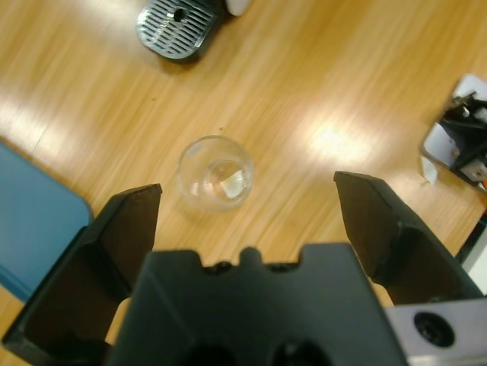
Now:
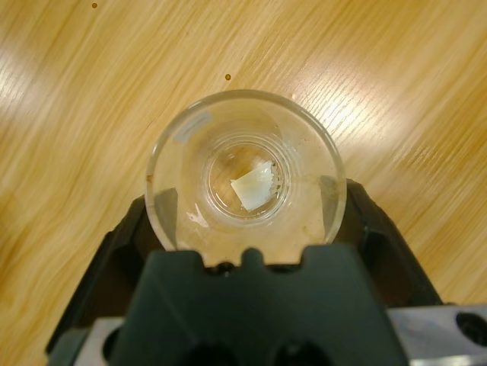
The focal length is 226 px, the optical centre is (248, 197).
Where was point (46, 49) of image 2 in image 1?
[129, 121]
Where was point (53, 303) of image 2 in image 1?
hidden
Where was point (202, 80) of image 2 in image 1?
[208, 131]
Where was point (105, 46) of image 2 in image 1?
[160, 118]
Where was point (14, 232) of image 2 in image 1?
hidden
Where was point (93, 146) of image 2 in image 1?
[152, 168]
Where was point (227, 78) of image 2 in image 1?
[220, 129]
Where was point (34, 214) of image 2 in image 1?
hidden
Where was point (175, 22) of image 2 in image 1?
[194, 104]
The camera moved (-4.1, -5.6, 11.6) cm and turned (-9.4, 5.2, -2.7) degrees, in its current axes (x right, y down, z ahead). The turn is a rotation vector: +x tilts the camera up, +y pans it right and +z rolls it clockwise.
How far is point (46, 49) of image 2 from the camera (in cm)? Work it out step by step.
Match in image 1: (129, 121)
Lens distortion: too large to triangulate
Depth by eye: about 14.5 cm
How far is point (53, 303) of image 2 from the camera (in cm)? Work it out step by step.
Match in image 1: hidden, so can't triangulate
Depth by eye: about 17.4 cm
